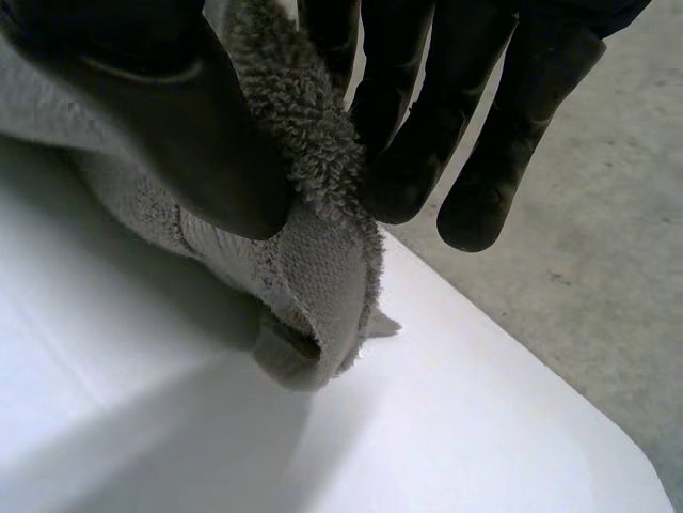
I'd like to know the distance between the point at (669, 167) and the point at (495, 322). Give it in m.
They're about 0.296 m apart.
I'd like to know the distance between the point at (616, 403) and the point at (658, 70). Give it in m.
They're about 0.438 m apart.
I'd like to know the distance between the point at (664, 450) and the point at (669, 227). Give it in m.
They're about 0.301 m apart.
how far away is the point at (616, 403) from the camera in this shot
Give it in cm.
Maybe 57.8 cm.
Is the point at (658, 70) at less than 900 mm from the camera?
yes
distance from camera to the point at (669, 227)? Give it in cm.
Close to 52.7 cm.
